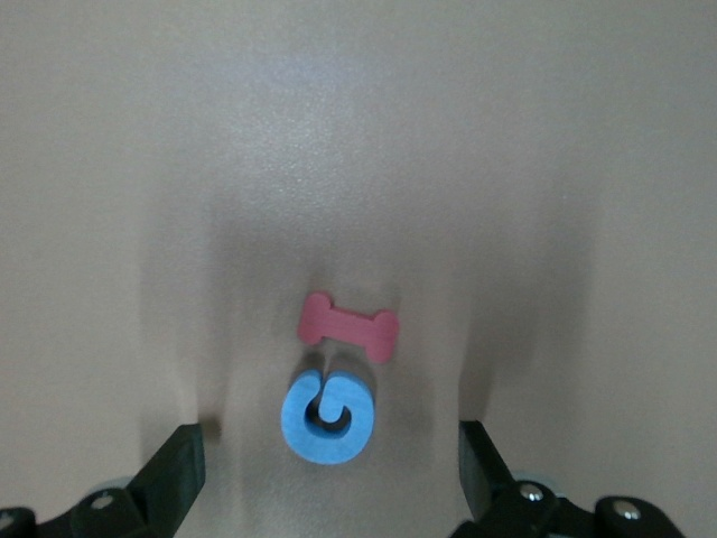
So how much further back is point (x=429, y=319) than point (x=136, y=501), then? Answer in a sentence.
Point (x=429, y=319) is farther by 0.039m.

From this vantage point, how far off is point (x=694, y=242)? Answer in a sentence.
Its depth is about 0.147m.

Give me the direct distance from point (x=429, y=319) to point (x=538, y=47). Answer in a sentence.
That's roughly 0.097m.

Estimate the camera's range to point (x=89, y=59). Answer in a sentence.
I'd estimate 0.141m.

